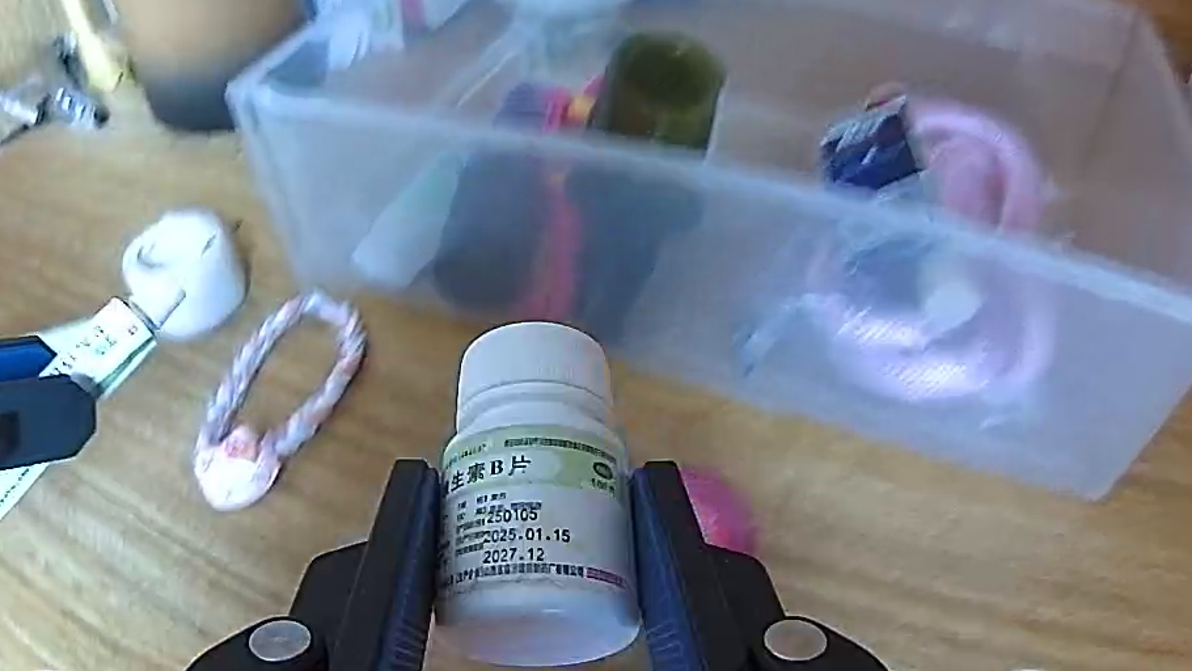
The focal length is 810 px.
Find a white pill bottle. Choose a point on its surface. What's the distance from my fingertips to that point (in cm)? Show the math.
Where the fingertips would meet: pixel (532, 515), depth ≈ 12.9 cm
White pill bottle: pixel (539, 581), depth ≈ 9.9 cm
Forward = object depth − fingertip depth = 9.9 − 12.9 = -3.0 cm
Right of the fingertips ≈ 0.1 cm
Down from the fingertips ≈ 0.1 cm
Total distance = √(forward² + right² + down²) = √((-3.0)² + 0.1² + 0.1²) = 3.0 cm
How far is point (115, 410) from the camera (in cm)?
22.8
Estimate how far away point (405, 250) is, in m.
0.226
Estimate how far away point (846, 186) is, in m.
0.206
